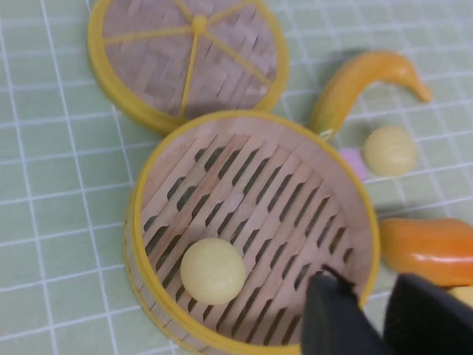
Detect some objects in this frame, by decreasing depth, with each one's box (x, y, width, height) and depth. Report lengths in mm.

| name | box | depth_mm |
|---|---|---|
| purple block | [338, 148, 32, 33] | 566 |
| yellow toy banana | [310, 51, 122, 90] | 557 |
| cream round toy | [364, 126, 54, 51] | 537 |
| cream round toy | [180, 238, 66, 67] | 415 |

